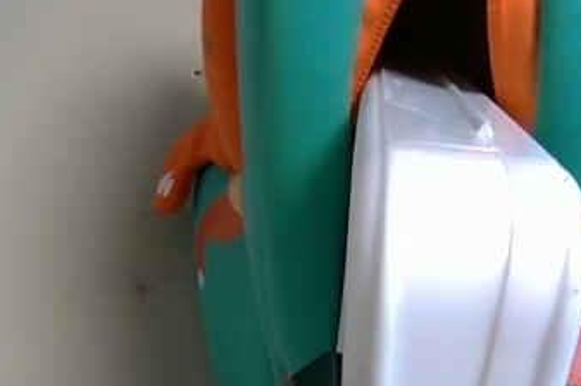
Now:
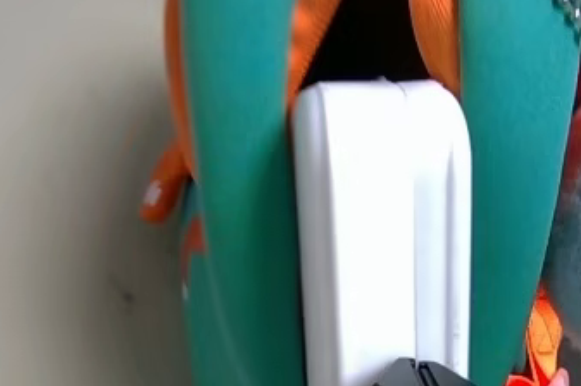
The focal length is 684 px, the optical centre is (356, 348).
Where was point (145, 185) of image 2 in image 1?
[159, 176]
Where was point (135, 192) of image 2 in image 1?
[149, 184]
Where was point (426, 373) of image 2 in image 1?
moved
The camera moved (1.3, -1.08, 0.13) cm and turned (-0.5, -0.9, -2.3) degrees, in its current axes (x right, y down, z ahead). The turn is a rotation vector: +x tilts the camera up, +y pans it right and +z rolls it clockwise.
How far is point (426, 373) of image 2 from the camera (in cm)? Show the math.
In image 1: it moved, so can't triangulate
Estimated depth ≈ 12.1 cm
